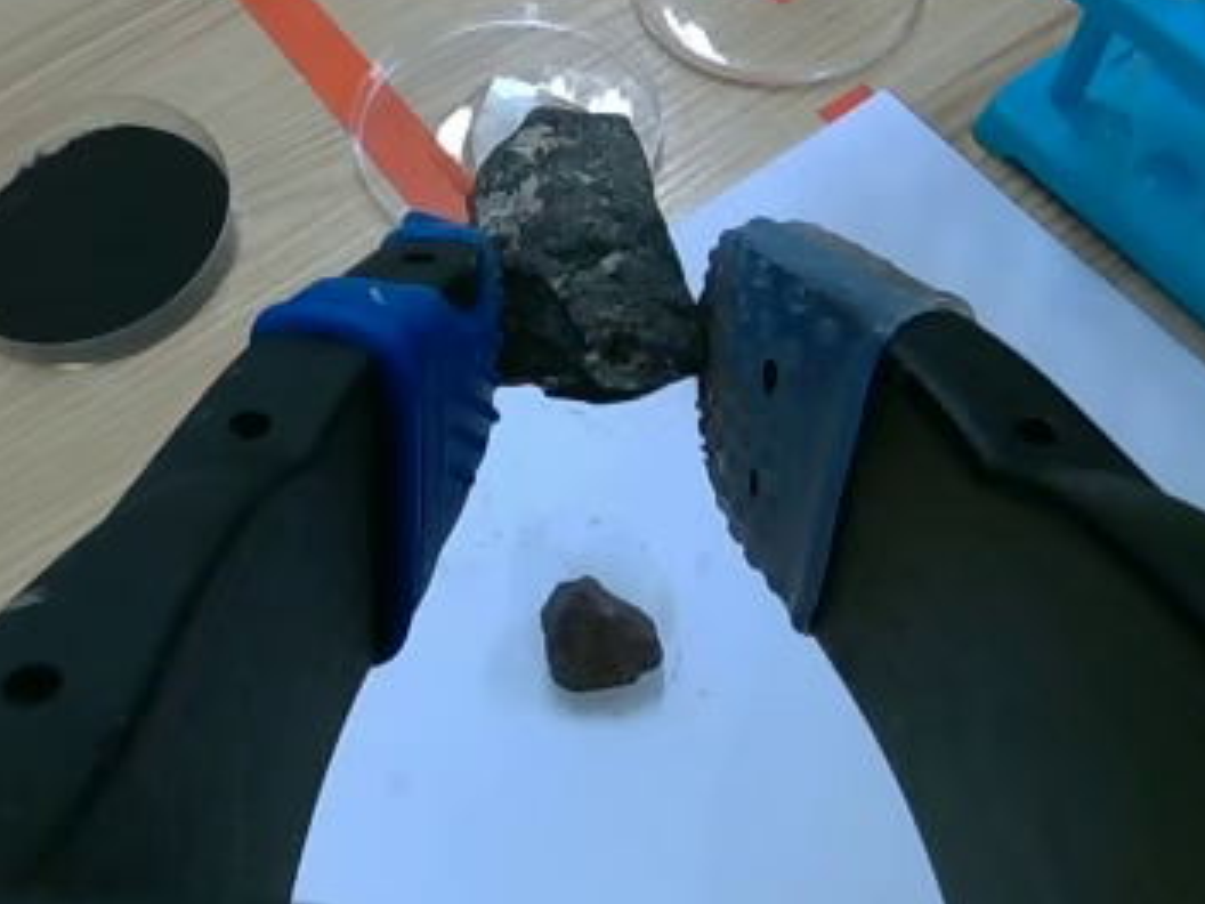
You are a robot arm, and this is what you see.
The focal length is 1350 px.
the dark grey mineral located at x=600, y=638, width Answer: 1.0 in
